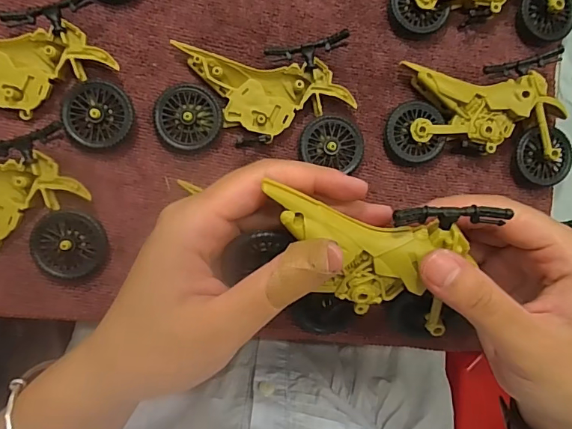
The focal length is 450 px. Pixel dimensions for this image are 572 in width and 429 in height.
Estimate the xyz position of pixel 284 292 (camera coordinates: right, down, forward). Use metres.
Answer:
(0.000, 0.028, 0.162)

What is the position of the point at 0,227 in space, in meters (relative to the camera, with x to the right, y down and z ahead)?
(-0.150, 0.007, 0.244)

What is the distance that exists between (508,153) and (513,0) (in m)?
0.098

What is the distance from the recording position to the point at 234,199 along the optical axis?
0.173 metres

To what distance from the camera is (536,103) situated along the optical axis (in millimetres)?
261

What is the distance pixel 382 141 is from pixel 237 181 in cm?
13.1

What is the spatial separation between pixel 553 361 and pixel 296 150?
166mm

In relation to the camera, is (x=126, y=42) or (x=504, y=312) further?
(x=126, y=42)

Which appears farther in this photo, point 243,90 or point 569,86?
point 569,86

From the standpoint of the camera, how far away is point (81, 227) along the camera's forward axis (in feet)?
0.806

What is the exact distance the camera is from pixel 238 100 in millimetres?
258

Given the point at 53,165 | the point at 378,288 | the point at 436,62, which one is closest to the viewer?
the point at 378,288

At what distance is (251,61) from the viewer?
0.872 ft

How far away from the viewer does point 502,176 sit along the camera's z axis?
282 mm

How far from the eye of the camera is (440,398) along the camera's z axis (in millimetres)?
424

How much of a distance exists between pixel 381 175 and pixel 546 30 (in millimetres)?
140

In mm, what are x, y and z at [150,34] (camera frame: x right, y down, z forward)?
(-77, -103, 259)

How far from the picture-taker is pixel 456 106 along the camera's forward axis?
262mm

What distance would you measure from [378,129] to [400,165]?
2.6cm

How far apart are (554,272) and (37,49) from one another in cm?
27.7

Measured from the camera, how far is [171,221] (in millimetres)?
171

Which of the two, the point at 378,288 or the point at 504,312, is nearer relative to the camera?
the point at 504,312

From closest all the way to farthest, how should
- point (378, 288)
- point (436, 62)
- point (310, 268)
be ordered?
point (310, 268) < point (378, 288) < point (436, 62)
